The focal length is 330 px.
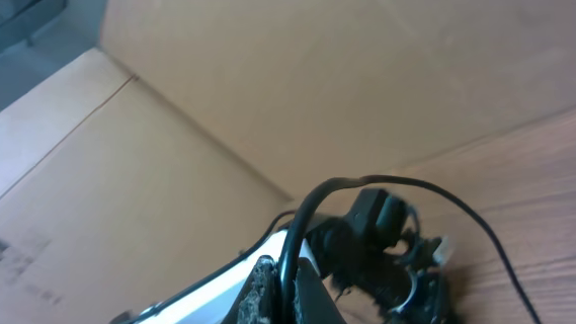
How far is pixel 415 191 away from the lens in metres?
0.704

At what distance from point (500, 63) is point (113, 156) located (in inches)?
36.80

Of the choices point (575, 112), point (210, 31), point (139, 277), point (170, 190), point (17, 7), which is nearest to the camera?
point (575, 112)

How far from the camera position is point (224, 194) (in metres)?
1.065

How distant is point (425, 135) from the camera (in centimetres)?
67.9

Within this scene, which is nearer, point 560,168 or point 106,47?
point 560,168

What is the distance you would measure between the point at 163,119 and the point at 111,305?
0.526 metres

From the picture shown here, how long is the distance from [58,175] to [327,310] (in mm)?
983

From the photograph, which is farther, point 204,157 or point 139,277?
point 204,157

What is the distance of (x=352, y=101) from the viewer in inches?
27.26

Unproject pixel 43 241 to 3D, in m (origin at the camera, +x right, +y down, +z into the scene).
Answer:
(-0.585, 0.190, 0.790)

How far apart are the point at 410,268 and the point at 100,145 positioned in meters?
0.856

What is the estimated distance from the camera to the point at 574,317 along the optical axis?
1.232 feet

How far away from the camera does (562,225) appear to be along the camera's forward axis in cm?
43.8

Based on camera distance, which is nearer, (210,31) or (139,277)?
(210,31)

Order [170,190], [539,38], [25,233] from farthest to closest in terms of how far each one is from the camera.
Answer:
[170,190] > [25,233] > [539,38]

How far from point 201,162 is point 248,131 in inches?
8.41

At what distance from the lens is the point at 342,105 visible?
0.712 m

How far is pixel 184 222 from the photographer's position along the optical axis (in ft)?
3.216

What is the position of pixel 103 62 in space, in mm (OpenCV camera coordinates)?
(-551, -299, 973)

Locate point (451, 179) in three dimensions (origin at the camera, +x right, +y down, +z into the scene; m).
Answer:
(0.323, 0.035, 0.641)

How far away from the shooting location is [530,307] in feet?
1.357

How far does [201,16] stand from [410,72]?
0.441 meters
